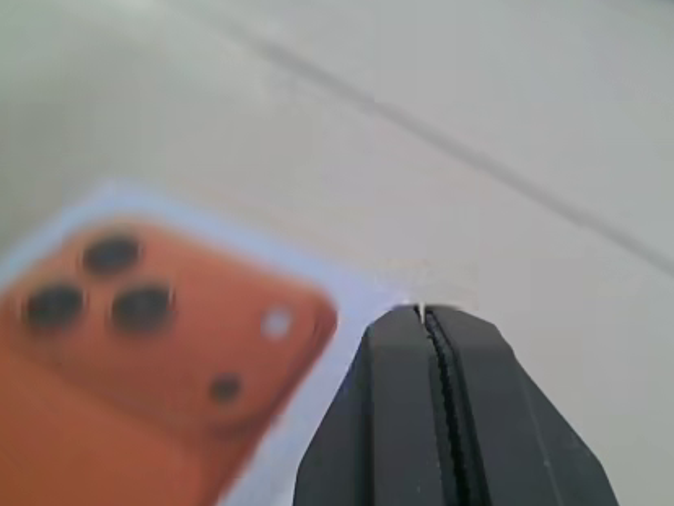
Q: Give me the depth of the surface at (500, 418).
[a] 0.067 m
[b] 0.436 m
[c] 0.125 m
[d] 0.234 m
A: a
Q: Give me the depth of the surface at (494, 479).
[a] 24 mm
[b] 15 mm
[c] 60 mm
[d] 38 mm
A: c
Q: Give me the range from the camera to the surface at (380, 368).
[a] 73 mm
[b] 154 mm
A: a
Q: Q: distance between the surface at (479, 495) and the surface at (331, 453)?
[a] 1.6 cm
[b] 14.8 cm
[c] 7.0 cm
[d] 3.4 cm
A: a
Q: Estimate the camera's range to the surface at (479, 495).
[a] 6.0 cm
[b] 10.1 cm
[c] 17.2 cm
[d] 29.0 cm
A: a
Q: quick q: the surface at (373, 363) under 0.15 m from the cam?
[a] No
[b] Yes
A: b
